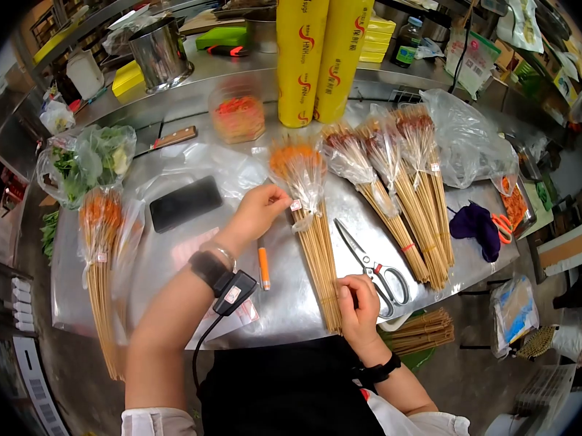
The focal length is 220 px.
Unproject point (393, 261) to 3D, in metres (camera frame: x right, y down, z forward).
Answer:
(0.205, 0.087, 0.408)

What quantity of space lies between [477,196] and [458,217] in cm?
16.8

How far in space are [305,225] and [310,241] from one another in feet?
0.10

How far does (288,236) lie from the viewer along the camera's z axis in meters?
0.43

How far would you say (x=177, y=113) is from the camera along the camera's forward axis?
540 millimetres

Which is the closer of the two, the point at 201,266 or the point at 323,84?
the point at 201,266

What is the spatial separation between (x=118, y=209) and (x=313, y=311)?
455mm

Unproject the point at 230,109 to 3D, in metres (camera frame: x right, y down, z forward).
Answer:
(-0.147, -0.264, 0.482)

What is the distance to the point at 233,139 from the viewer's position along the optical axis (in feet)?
1.59

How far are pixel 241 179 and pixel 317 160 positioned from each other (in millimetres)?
167

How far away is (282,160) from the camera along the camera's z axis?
429 millimetres

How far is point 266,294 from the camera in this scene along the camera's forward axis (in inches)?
15.26

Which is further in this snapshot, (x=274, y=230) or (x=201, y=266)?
(x=274, y=230)

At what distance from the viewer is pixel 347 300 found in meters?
0.32

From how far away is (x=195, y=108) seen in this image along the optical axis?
0.54m

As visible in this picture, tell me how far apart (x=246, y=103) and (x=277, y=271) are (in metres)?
0.39

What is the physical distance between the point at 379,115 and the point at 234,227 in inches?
15.17

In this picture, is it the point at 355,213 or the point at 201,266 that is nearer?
the point at 201,266

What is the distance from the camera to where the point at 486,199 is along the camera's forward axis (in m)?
0.50

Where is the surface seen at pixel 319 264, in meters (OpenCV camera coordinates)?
(0.048, 0.079, 0.377)

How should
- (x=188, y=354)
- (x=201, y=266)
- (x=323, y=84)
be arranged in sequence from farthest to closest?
1. (x=323, y=84)
2. (x=188, y=354)
3. (x=201, y=266)

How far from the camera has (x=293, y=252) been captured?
1.381ft

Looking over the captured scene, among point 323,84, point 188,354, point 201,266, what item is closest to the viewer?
point 201,266
